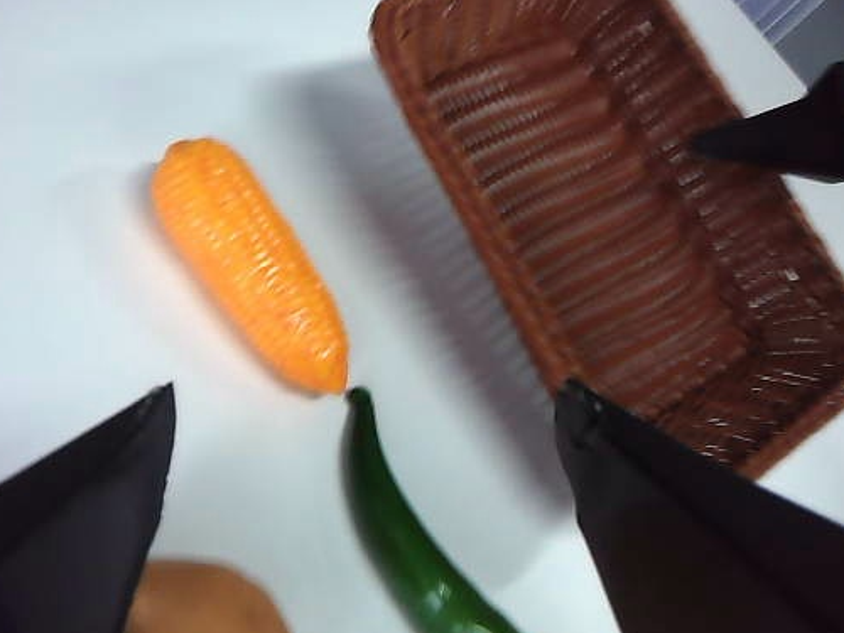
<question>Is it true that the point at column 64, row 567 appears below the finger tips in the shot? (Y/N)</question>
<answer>Y</answer>
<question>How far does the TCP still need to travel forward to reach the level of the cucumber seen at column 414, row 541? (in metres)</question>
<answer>0.140 metres</answer>
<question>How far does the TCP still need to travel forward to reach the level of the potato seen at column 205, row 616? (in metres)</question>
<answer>0.062 metres</answer>
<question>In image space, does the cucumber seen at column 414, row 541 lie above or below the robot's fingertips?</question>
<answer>below</answer>
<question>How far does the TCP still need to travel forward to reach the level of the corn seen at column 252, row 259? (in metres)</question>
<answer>0.198 metres</answer>
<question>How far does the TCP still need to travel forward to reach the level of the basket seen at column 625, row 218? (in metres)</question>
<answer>0.331 metres</answer>
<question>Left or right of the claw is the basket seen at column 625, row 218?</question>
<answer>right</answer>
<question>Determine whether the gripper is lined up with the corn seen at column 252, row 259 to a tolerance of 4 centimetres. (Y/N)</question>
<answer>N</answer>
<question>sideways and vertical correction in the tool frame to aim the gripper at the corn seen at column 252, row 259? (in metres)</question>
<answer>left: 0.050 metres, down: 0.047 metres</answer>
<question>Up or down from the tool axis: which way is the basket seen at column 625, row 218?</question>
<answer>down</answer>
